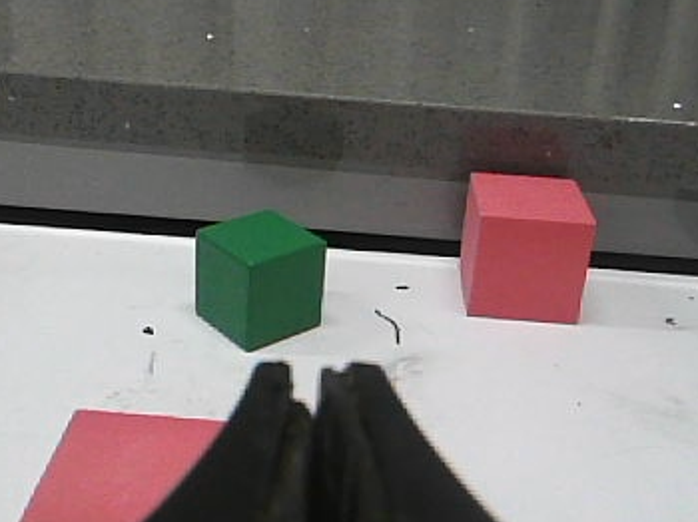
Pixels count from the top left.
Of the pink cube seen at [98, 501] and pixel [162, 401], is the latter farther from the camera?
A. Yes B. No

A

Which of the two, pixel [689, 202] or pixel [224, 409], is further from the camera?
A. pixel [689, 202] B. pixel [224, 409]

A

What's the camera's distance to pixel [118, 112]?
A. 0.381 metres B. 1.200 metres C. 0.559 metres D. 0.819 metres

C

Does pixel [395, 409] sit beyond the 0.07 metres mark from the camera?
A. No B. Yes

B

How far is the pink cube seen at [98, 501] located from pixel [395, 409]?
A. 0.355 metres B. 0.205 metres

B

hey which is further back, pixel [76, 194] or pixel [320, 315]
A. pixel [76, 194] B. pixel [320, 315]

A

